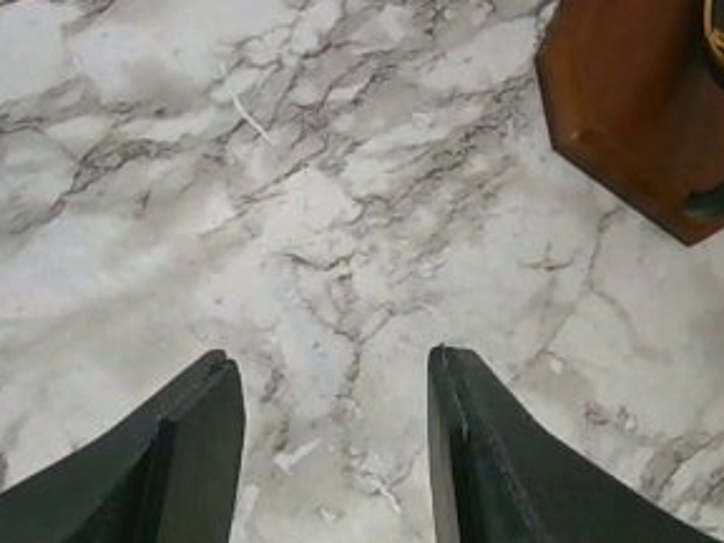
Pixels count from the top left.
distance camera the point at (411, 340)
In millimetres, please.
About 405 millimetres

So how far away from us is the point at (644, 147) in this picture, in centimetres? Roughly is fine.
About 46 centimetres

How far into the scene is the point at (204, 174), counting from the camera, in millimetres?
About 382 millimetres

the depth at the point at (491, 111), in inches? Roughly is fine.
About 18 inches

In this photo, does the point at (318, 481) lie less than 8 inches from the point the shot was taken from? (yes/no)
No

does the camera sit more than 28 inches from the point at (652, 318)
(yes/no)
No

